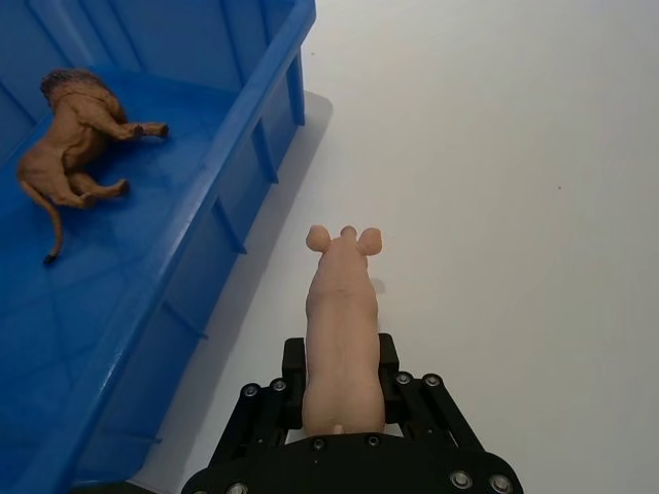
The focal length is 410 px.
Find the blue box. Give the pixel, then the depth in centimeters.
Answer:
(211, 175), 15.2 centimeters

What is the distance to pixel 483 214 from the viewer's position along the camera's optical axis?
0.738 ft

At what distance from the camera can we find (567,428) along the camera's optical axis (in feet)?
0.569

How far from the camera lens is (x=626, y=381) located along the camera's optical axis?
0.597 ft

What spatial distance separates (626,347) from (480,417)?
0.262 ft

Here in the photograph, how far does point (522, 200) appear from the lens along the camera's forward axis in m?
0.229

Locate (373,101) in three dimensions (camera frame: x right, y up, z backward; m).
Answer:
(0.030, 0.096, -0.266)

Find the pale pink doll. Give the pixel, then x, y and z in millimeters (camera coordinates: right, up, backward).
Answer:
(342, 329), at (5, -31, -150)

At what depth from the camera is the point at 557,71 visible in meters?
0.275

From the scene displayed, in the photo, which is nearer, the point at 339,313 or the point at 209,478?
the point at 209,478

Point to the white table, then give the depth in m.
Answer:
(494, 155), 0.244 m

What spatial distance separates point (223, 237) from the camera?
186mm

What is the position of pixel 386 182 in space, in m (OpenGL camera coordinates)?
(0.034, 0.038, -0.236)

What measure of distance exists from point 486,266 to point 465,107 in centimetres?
11.4

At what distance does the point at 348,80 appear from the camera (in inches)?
10.86

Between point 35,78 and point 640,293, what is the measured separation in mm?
360

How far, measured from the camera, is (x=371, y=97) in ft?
0.881

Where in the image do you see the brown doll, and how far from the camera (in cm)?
(78, 138), 21.5 cm

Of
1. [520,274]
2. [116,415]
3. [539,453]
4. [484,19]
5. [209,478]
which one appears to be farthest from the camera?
[484,19]

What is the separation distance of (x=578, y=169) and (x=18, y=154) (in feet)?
1.099

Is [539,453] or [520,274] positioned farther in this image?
[520,274]
